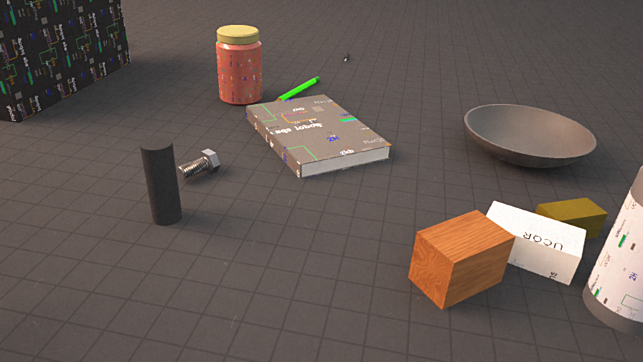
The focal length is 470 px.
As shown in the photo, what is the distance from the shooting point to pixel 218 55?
2.247 feet

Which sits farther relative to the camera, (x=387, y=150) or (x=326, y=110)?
(x=326, y=110)

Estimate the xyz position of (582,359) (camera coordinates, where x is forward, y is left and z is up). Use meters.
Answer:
(0.344, -0.192, -0.132)

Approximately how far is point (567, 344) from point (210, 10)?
119.3 centimetres

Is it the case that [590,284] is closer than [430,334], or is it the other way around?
[430,334]

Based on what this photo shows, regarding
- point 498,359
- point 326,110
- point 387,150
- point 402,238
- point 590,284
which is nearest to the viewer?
point 498,359

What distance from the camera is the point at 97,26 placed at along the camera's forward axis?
764 millimetres

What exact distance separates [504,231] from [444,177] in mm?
177

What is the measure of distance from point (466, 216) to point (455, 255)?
57 mm

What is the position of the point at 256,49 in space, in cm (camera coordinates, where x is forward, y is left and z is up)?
(68.2, 9.5, 19.2)

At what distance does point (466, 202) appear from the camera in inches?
20.38

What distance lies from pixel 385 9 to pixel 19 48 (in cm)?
102.3

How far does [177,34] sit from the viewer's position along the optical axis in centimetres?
105.2

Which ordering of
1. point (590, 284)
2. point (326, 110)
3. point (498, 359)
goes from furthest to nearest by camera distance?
point (326, 110)
point (590, 284)
point (498, 359)

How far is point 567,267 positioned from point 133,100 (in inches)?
24.52

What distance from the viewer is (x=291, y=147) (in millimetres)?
567

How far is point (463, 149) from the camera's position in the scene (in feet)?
2.055

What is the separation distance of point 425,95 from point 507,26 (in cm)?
63.5

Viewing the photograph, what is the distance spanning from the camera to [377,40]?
108.3 cm

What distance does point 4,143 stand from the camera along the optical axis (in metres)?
0.584

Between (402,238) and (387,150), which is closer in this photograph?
(402,238)

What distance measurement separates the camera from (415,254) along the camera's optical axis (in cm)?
39.3

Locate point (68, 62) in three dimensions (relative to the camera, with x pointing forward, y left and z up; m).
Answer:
(0.709, 0.384, 0.180)
